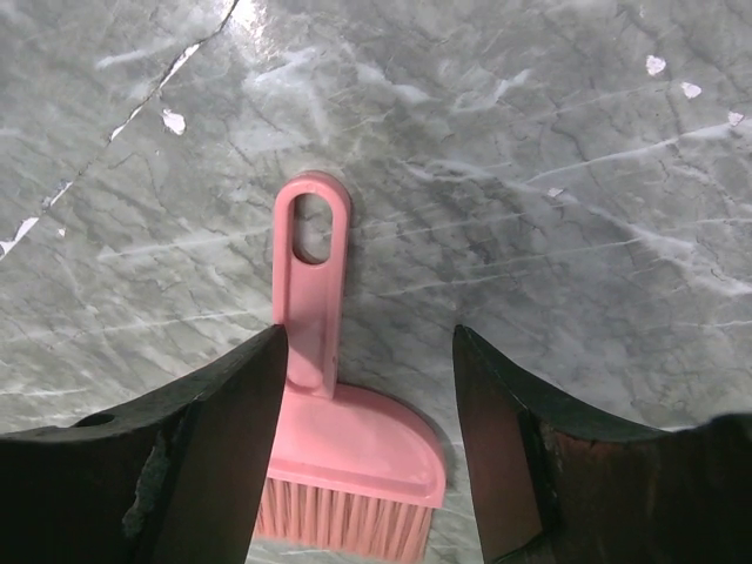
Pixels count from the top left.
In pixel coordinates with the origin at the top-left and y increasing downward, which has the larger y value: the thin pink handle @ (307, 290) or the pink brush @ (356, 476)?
the pink brush
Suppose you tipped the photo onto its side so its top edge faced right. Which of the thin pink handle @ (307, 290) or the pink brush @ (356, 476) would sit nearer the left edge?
the pink brush
